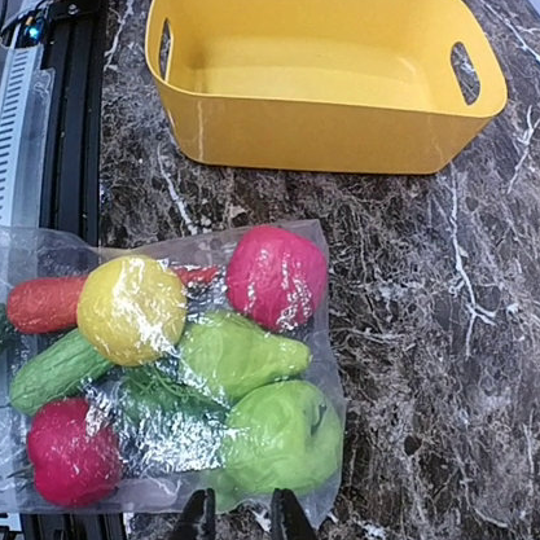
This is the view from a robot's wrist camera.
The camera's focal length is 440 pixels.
Query: Bucketing x into two bins where bin 0 is the left half, which does the yellow lemon fall in, column 1 or column 0?
Result: column 0
Query: A crop window starts centred on the image; to move it farther from the yellow lemon, should it slide left or right?
Result: right
Query: If the red fruit at (70, 447) were nudged toward the picture's centre line, which way would it travel, left or right?
Result: right
